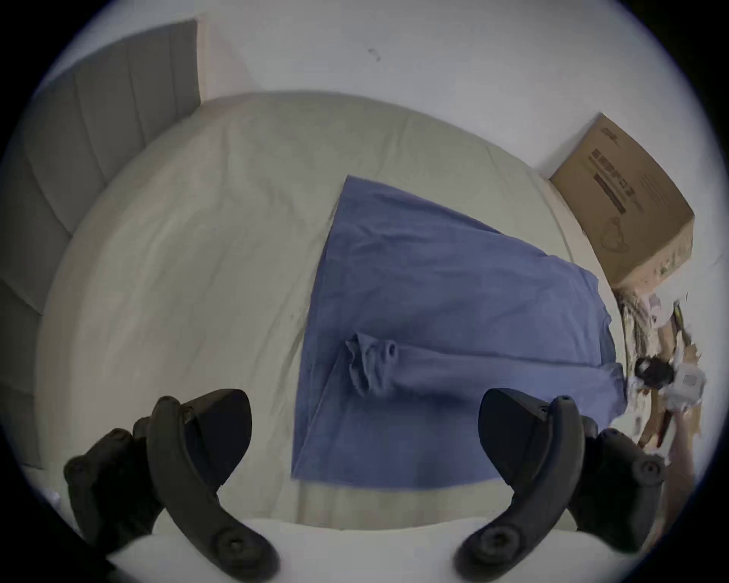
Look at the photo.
Input: checking depth order, the surface at (x=482, y=265) or the bunched hem at (x=371, y=363) nearer the camera? Reply in plain English.
Output: Measured from the camera, the closer of the surface at (x=482, y=265) and the bunched hem at (x=371, y=363) is the bunched hem at (x=371, y=363).
Input: the depth at the surface at (x=526, y=193), in centimeters? A rough figure will do. Reply in plain English.
Output: In this image, the depth of the surface at (x=526, y=193) is roughly 43cm.
Input: Is the surface at (x=384, y=446) or the surface at (x=513, y=221) the nearer one? Reply in plain English.
Output: Between the surface at (x=384, y=446) and the surface at (x=513, y=221), the one closer to the camera is the surface at (x=384, y=446).
Input: If I'm looking through this camera, how far away is the surface at (x=507, y=297), in centimeters? A rough figure will do. Reply in plain English.
Output: In camera coordinates, the surface at (x=507, y=297) has a depth of 23cm.
Input: I want to know how far the surface at (x=437, y=323) is from the camera. (in centimeters) A rough figure will do. Reply in plain English.
Output: The surface at (x=437, y=323) sits 20cm from the camera.
Input: What depth does the camera see the surface at (x=420, y=191) at, in centimeters? A rough figure will do. Reply in plain English.
Output: Seen from the camera, the surface at (x=420, y=191) lies at a depth of 29cm.
